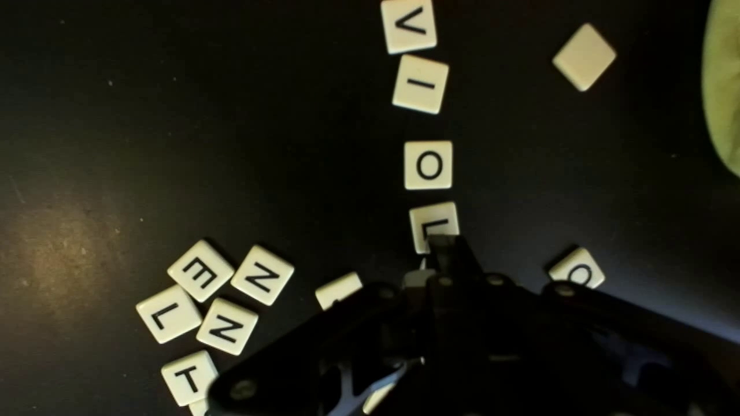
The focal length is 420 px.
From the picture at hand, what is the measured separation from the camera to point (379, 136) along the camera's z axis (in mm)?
163

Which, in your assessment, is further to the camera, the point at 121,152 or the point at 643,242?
the point at 643,242

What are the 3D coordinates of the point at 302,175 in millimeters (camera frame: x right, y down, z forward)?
(-27, -14, 163)

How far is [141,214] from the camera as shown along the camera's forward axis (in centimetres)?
15.8

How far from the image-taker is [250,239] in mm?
165

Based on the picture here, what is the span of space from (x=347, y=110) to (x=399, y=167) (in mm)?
30

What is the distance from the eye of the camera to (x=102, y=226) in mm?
157

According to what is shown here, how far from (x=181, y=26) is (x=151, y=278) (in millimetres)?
93

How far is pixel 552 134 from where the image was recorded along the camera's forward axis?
171 mm

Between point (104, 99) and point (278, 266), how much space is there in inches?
3.38

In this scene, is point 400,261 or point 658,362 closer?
point 658,362

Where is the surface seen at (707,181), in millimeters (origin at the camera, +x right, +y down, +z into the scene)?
(144, -13, 183)

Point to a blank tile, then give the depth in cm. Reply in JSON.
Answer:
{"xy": [585, 57], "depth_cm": 16.6}

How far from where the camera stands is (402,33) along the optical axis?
15.7 cm

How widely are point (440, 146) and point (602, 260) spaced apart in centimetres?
8.8

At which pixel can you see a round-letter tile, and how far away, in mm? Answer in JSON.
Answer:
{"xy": [578, 268], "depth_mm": 181}

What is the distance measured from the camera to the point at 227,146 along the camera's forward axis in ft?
0.52

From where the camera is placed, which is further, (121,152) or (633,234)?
(633,234)

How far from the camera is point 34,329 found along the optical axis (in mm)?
162
